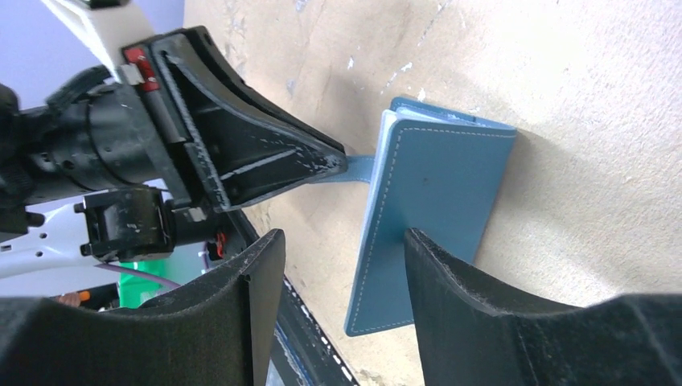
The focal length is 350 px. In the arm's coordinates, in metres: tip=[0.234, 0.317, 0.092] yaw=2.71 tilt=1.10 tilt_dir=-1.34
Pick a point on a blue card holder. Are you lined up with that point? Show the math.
Blue card holder: pixel (434, 170)
Spot straight below the gripper: (454, 214)
Error right in the image ≈ 0.026 m (measured parallel to the ground, though from here the point appears left of the landing spot)
Error up in the image ≈ 0.027 m
Image right, in the arm's axes = (cos(yaw), sin(yaw)) = (cos(2.71), sin(2.71)) = (-0.908, 0.418)
Image up, in the arm's axes = (-sin(yaw), cos(yaw)) = (-0.418, -0.908)
Move = error right · image right + error up · image up = 0.026 · (-0.908, 0.418) + 0.027 · (-0.418, -0.908) = (-0.035, -0.014) m
Goal = tip + move = (0.234, 0.317) + (-0.035, -0.014) = (0.199, 0.303) m
Distance to move = √((-0.035)² + (-0.014)²) = 0.038 m
Lined up (within 0.02 m)? 0.038 ≥ 0.02, so no
